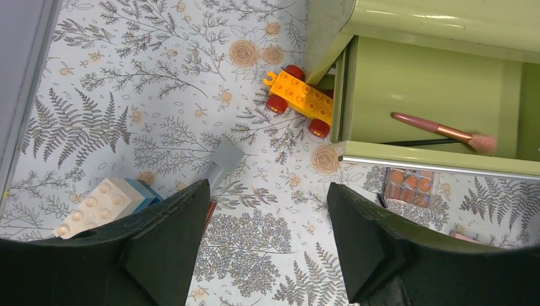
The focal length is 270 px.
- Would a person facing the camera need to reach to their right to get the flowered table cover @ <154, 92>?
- yes
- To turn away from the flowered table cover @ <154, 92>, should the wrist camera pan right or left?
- right
